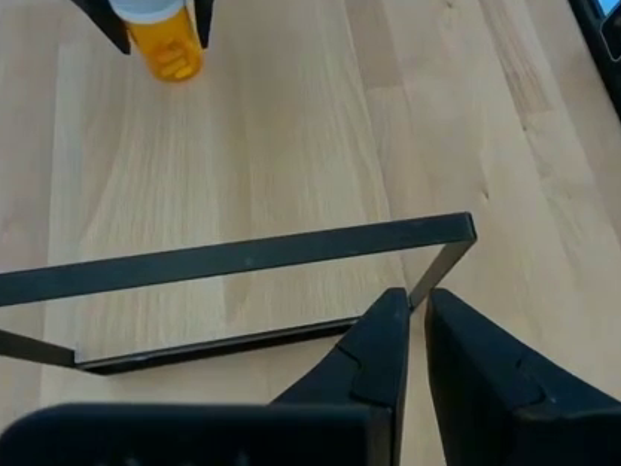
checking depth order, the spot at 274,271 or the spot at 280,258 nearer the camera?
Answer: It looks like the spot at 280,258 is nearer.
So which is further, the spot at 603,152 or the spot at 240,204?
Answer: It's the spot at 603,152.
How far is the spot at 355,139 from where the picture was taken?
Answer: 34.1 centimeters from the camera.
Guess how far the spot at 122,249 is from the lens.
Answer: The camera is 31.6 centimeters from the spot at 122,249.
Find the distance between the spot at 122,381 and the camera.
Answer: Estimated at 32.9 centimeters.
